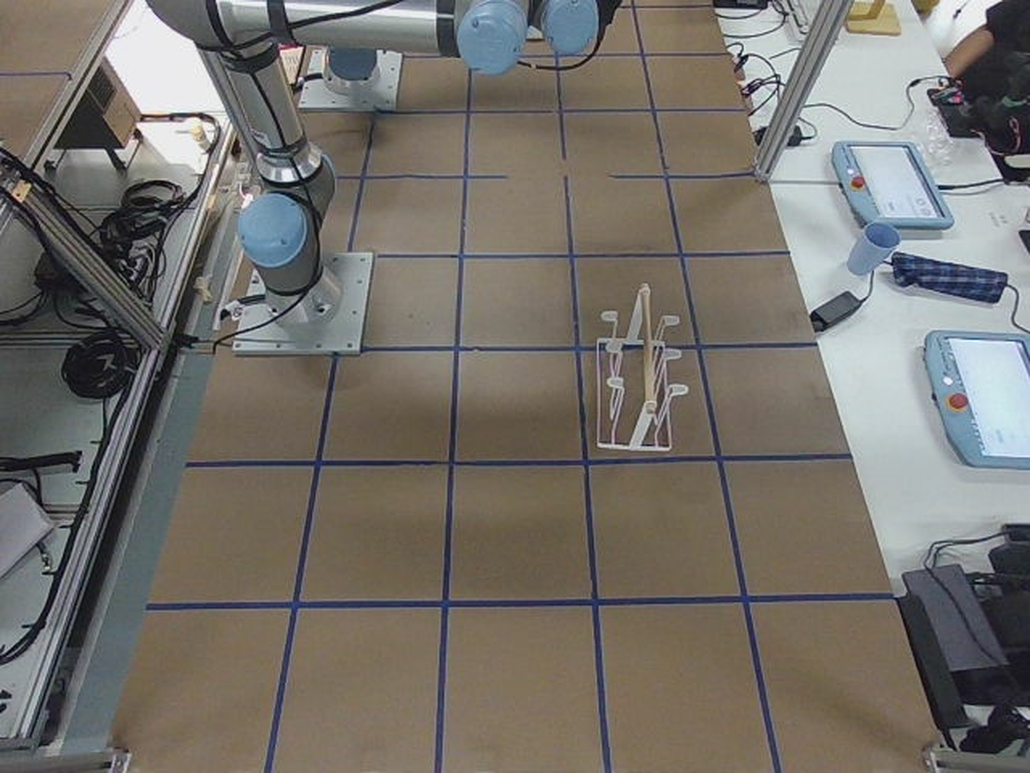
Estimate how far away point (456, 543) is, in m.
0.993
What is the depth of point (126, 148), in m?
2.365
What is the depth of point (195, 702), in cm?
87.6
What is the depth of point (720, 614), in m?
0.933
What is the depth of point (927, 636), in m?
0.910
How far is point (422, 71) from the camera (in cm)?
163.0
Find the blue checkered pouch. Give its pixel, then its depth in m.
(908, 269), 1.330 m
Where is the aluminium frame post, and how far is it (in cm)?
(813, 70), 115.5 cm
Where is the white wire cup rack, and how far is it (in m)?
(633, 369), 1.143 m
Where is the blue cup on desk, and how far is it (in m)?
(877, 239), 1.315 m
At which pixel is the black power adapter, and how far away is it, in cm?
(821, 318), 127.4 cm
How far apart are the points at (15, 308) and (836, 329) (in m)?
2.538
